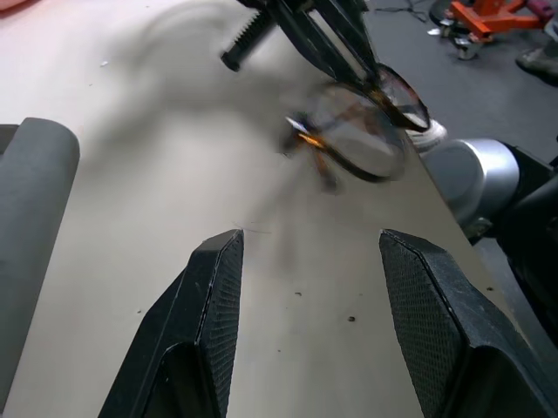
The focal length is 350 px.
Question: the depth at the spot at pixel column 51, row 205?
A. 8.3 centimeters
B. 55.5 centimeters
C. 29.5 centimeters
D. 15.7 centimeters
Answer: D

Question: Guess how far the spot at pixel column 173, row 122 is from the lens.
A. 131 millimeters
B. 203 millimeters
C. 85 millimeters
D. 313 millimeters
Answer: B

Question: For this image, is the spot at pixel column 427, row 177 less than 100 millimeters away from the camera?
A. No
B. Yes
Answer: A

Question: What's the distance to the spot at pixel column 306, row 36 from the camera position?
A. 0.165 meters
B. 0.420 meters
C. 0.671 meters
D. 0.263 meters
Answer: A

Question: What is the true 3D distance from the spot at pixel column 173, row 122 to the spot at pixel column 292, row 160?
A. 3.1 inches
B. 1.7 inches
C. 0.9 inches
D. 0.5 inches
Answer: A

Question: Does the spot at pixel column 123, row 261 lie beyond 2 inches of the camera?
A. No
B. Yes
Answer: B

